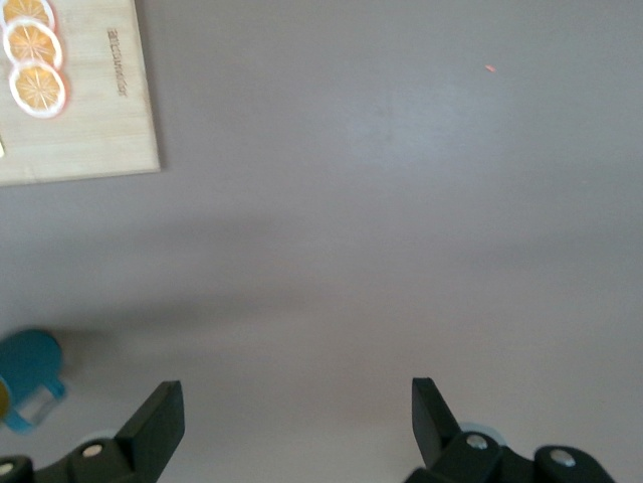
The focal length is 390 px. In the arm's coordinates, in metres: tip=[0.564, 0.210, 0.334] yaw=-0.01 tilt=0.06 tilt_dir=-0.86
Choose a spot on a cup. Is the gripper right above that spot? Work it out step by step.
Cup: pixel (29, 380)
Where the gripper would land: (301, 246)
Gap right in the picture ≈ -0.312 m
Gap up in the picture ≈ -0.138 m
Picture right, in the arm's axes = (cos(yaw), sin(yaw)) = (cos(-0.01), sin(-0.01)) = (1.000, -0.010)
Picture up, in the arm's axes = (-sin(yaw), cos(yaw)) = (0.010, 1.000)
Move = gap right × picture right + gap up × picture up = -0.312 × (1.000, -0.010) + (-0.138) × (0.010, 1.000) = (-0.313, -0.135) m
Target = tip + move = (0.564, 0.210) + (-0.313, -0.135) = (0.251, 0.075) m
Distance to move = √((-0.313)² + (-0.135)²) = 0.341 m
Lined up (within 0.02 m)? 0.341 ≥ 0.02, so no
